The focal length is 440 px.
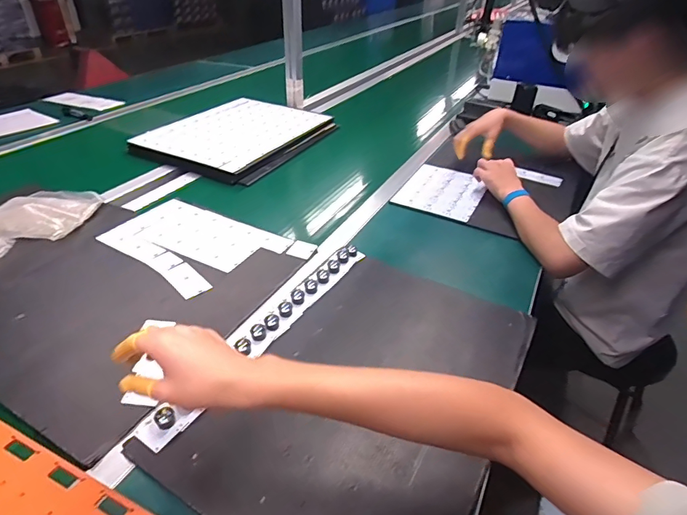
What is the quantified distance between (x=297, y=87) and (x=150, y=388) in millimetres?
1160

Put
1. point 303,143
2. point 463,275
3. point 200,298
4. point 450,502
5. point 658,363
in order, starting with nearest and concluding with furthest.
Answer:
1. point 450,502
2. point 200,298
3. point 463,275
4. point 658,363
5. point 303,143

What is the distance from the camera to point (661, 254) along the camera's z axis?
2.677 ft

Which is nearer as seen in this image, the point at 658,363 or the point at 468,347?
the point at 468,347

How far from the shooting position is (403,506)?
1.509 feet

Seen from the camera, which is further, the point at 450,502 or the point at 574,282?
the point at 574,282

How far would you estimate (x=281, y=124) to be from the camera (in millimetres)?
1266

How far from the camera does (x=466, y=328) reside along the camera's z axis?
650 mm

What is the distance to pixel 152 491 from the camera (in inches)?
18.22

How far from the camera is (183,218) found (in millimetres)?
869

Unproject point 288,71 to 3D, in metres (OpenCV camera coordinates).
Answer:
(-0.169, -0.568, 1.340)

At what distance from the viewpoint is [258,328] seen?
629 millimetres

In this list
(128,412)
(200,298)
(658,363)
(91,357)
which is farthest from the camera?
(658,363)

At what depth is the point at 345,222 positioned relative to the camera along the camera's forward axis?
0.967 metres

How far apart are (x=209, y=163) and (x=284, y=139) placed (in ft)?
0.752

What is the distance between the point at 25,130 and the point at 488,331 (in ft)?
4.509

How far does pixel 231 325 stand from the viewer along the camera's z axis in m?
0.648

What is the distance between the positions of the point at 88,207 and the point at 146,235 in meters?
0.142

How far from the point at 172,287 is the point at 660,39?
0.840 m

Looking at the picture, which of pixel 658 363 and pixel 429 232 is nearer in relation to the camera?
pixel 429 232

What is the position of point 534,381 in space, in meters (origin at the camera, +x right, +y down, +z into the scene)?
(0.619, 0.402, 1.419)

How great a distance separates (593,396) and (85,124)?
5.611ft

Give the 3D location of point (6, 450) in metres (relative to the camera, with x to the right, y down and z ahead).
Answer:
(-0.332, 0.190, 0.431)
